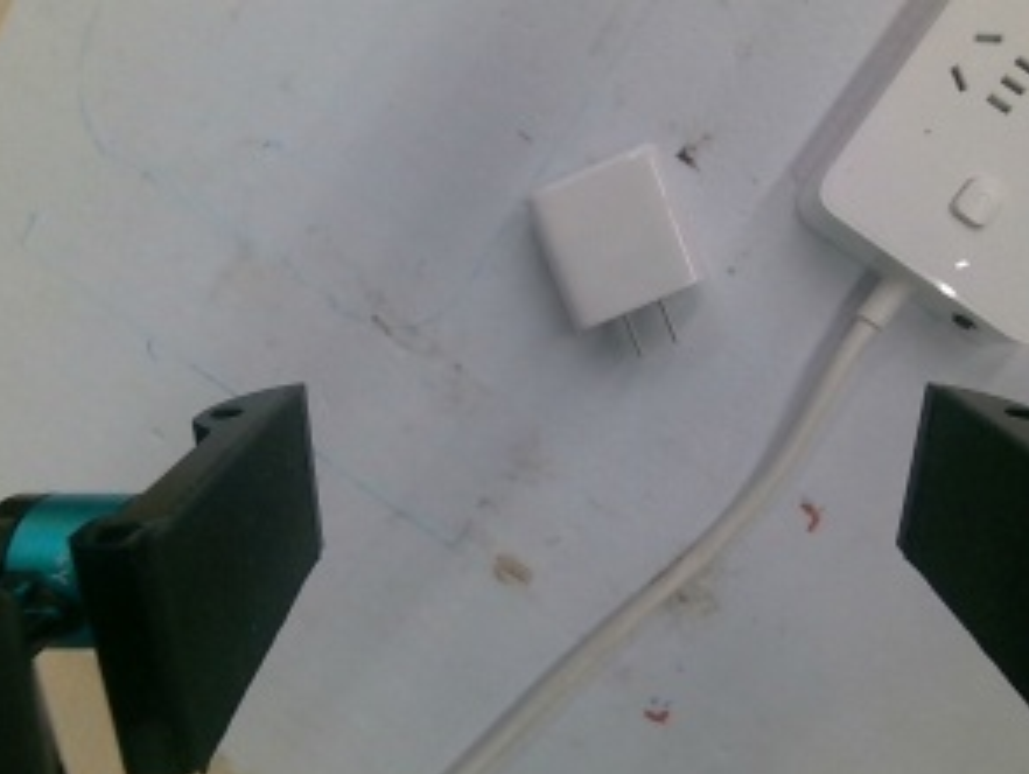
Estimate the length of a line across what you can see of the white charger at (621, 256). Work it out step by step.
True size ≈ 4.3 cm
Edges: (557, 279), (682, 235)
Size in the image = √((682 - 557)² + (279 - 235)²) = 133 px
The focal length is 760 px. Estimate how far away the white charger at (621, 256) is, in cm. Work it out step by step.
Distance = focal length × true size / size in the image = 760 × 4.3 / 133 = 24.6 cm
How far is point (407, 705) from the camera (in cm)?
30.4
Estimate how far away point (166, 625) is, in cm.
7.0
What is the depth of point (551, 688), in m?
0.294
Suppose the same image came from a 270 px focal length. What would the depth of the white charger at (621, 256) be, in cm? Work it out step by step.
Distance = focal length × true size / size in the image = 270 × 4.3 / 133 = 8.7 cm
